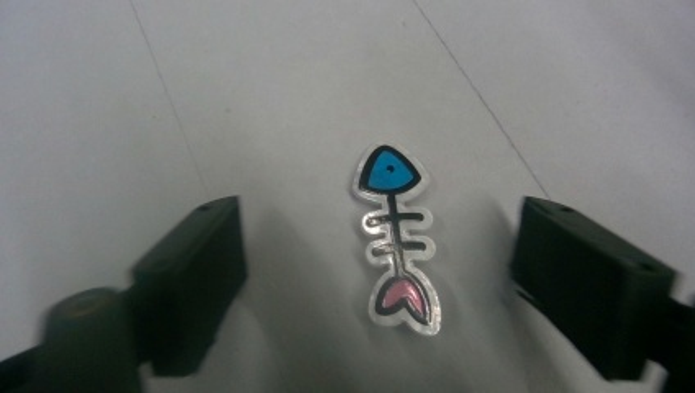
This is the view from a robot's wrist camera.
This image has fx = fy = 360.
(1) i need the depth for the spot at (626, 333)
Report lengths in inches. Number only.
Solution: 2.3
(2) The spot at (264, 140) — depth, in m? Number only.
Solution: 0.113
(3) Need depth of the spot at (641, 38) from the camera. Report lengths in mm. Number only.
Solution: 123
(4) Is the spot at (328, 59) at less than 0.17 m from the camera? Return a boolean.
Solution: true
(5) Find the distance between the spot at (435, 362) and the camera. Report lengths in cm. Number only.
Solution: 9.5
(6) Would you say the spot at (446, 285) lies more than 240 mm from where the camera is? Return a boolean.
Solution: false
